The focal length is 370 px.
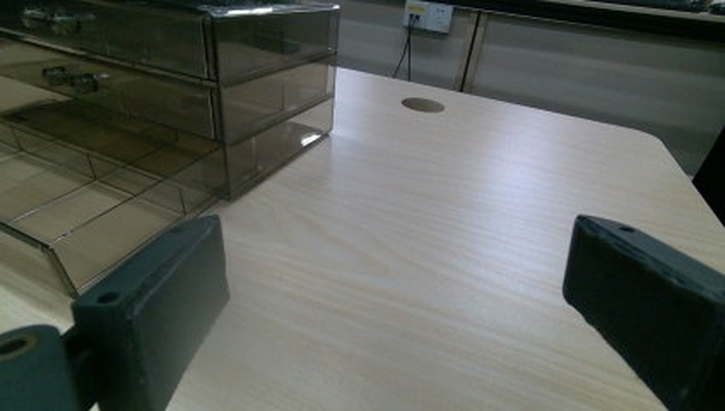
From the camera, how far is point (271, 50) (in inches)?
8.98

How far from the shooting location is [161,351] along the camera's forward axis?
0.062 meters

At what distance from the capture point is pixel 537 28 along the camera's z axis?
131.6cm

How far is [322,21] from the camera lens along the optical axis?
266 mm

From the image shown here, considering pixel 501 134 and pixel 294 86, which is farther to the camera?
pixel 501 134

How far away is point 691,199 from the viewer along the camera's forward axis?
0.996 feet

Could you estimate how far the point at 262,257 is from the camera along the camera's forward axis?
20.0cm

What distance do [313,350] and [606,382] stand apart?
12.4cm

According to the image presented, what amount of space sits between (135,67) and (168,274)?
0.679ft

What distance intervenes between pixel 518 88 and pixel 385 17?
1.993 feet

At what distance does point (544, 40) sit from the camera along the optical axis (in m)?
1.324

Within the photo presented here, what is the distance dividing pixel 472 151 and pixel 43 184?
0.323m

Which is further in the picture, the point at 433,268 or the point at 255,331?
the point at 433,268

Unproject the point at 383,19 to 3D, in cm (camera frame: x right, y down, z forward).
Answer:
(9.1, -76.6, 153.2)

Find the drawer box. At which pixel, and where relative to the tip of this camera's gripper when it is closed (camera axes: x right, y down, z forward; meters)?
[171, 84], offset (-0.119, -0.076, 0.102)

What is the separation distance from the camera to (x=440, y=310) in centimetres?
18.0

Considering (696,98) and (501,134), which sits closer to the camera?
(501,134)

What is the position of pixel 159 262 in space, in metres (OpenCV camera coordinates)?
(-0.036, 0.010, 0.066)
